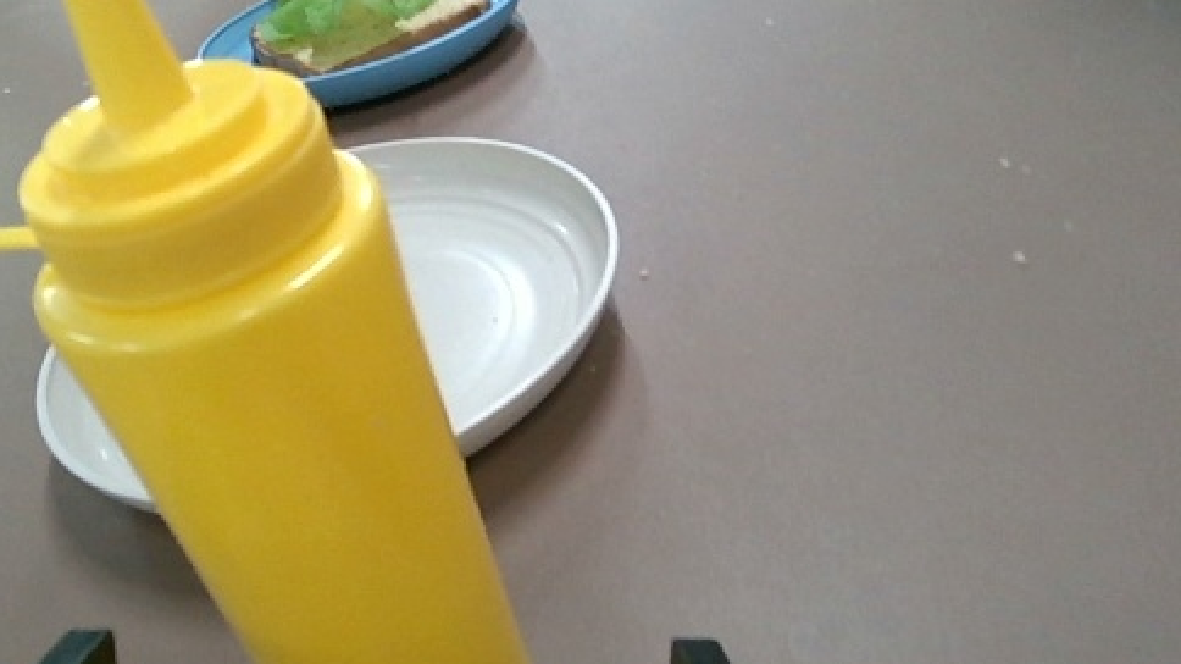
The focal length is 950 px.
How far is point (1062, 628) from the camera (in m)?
0.191
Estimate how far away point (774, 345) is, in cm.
27.9
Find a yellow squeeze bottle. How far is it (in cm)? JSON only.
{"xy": [223, 299], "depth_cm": 10.6}
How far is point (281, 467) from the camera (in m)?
0.119
